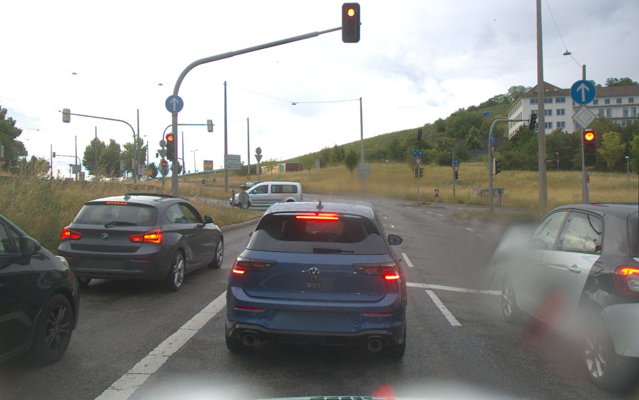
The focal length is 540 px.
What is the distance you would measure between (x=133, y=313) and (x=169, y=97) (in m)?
11.7

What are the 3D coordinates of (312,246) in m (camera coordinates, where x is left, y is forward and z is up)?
(0.11, 4.86, -0.43)

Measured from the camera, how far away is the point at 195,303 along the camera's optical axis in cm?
756

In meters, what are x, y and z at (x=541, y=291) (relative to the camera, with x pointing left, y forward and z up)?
(-2.42, 6.00, -1.01)

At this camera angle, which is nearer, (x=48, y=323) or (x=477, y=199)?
(x=48, y=323)

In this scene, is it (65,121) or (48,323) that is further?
(65,121)

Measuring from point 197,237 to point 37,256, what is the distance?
5191 mm

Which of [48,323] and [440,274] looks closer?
[48,323]

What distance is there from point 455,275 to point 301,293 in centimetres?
712

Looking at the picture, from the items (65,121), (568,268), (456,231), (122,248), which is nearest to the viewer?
(568,268)

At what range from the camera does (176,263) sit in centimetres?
827

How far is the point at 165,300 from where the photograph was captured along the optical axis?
7.73 meters

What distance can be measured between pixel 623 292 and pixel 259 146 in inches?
1735

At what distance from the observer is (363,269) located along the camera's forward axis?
15.3 ft

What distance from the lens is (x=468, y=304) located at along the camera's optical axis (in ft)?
26.4

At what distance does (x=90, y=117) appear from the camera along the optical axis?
1598 inches

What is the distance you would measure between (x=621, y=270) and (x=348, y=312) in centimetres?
232

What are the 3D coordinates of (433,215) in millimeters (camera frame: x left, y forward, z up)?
(-6470, 31861, -1069)

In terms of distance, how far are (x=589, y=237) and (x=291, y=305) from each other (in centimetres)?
325

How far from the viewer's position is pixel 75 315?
5096 millimetres

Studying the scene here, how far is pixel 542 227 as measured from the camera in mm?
6309

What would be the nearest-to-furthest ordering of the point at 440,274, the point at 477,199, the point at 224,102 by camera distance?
the point at 440,274, the point at 477,199, the point at 224,102

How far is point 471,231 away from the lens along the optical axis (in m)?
22.9
